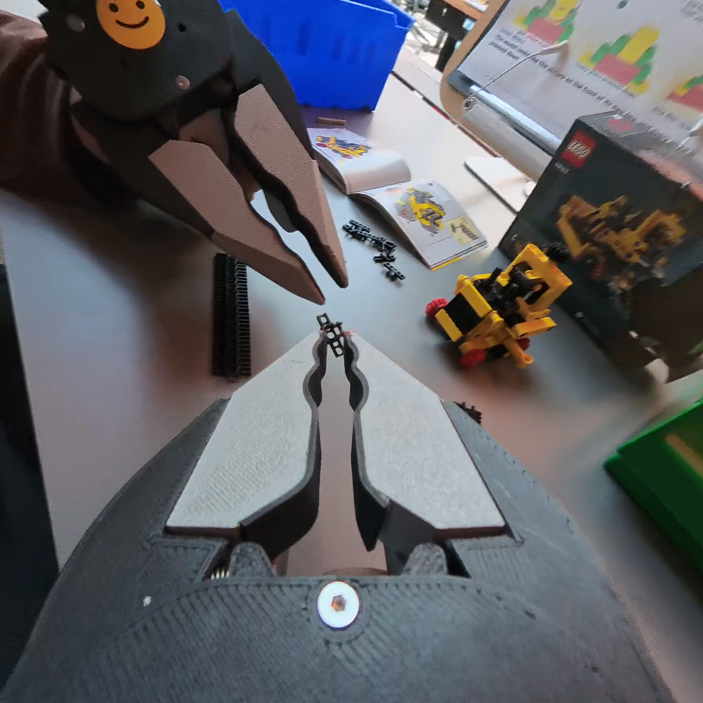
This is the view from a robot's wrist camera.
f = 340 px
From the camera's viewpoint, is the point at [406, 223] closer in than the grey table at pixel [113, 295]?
no
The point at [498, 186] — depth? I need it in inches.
18.5 inches
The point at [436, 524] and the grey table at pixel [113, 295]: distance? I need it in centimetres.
21.7 centimetres
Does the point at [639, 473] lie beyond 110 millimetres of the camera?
yes
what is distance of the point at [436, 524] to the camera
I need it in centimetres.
6.4 centimetres
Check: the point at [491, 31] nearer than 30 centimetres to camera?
no
